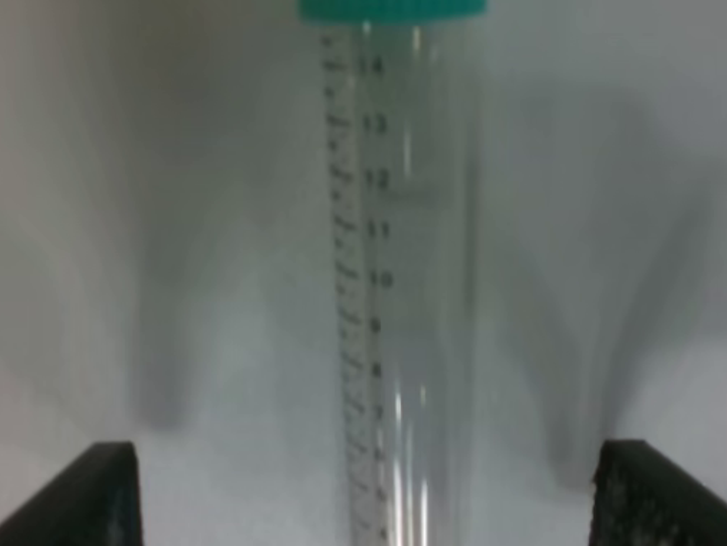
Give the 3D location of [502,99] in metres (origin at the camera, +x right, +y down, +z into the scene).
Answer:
(0.018, -0.023, 0.118)

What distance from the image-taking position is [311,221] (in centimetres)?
12.4

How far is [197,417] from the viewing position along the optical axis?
13.3 cm

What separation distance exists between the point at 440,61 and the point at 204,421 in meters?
0.064

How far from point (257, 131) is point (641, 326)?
6.1 cm

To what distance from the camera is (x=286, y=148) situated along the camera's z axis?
120 mm

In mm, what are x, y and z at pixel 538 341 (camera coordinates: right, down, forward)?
(25, 10, 128)

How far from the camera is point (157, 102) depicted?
0.389 ft

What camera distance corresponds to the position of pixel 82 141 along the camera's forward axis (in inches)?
4.74

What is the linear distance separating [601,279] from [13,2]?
8.8cm

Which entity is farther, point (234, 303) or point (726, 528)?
point (234, 303)

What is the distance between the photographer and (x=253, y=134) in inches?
4.71

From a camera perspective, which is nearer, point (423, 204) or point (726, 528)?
point (726, 528)

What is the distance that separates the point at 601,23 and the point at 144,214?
0.067m

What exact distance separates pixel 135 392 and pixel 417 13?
0.229 feet

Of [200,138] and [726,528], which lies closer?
[726,528]

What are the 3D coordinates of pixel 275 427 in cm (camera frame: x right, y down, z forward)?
(-1.4, 2.4, 13.4)

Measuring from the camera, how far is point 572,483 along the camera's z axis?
0.136 metres

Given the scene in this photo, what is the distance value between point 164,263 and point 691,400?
0.261ft

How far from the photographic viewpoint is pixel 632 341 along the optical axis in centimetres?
12.8

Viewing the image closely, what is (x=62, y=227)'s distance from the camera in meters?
0.124
